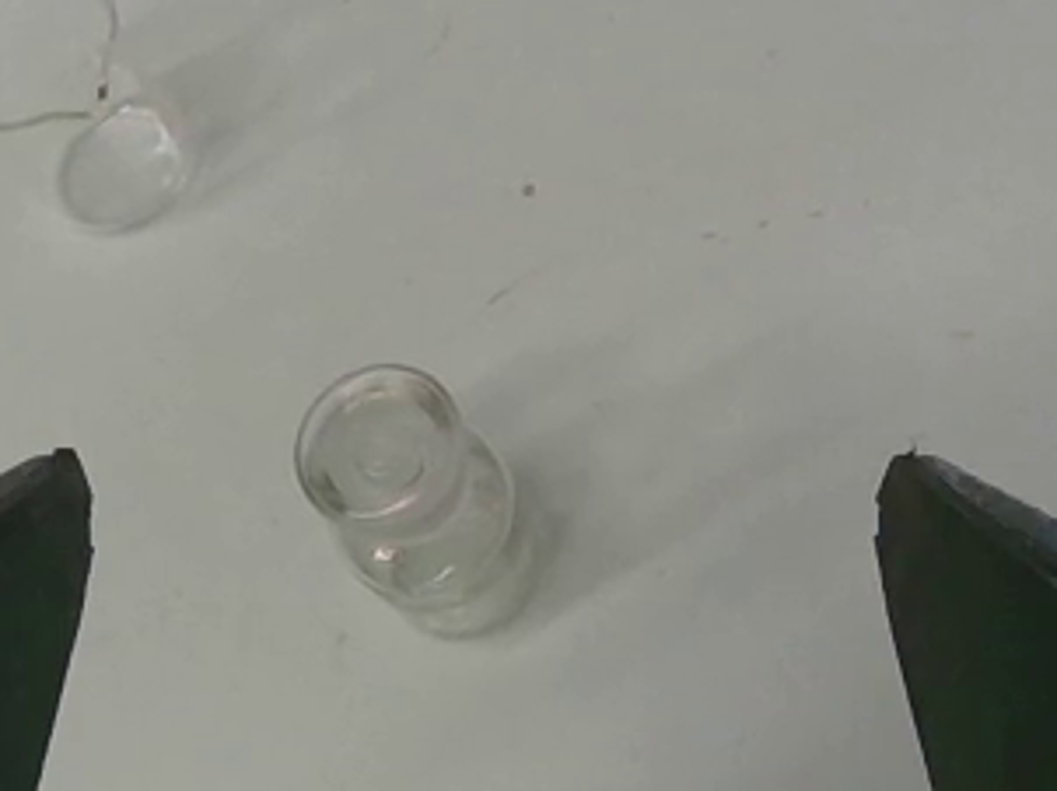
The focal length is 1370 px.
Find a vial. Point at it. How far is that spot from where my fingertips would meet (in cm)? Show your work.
Where the fingertips would meet: pixel (480, 486), depth ≈ 14.9 cm
Vial: pixel (418, 498), depth ≈ 29.4 cm
Forward = object depth - fingertip depth = 29.4 - 14.9 = 14.5 cm
Right of the fingertips ≈ -1.5 cm
Down from the fingertips ≈ 1.9 cm
Distance = sqrt(forward^2 + right^2 + down^2) = sqrt(14.5^2 + (-1.5)^2 + 1.9^2) = 14.7 cm
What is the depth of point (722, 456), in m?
0.37
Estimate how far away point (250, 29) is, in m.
0.47
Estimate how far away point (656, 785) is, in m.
0.34
